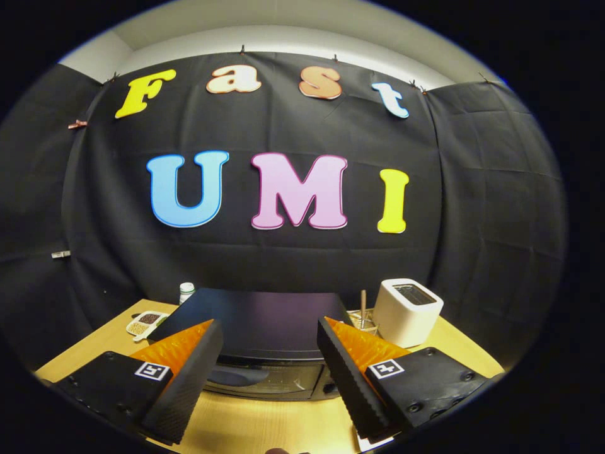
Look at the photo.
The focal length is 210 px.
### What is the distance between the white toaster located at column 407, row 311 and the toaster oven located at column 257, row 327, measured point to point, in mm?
About 345 millimetres

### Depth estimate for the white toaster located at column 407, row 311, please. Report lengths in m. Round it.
About 0.40 metres

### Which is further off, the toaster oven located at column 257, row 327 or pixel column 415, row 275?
Pixel column 415, row 275

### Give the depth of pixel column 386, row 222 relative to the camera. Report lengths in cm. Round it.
About 85 centimetres

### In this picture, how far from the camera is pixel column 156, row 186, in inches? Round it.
About 25 inches

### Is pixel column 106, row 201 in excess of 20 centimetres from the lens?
Yes

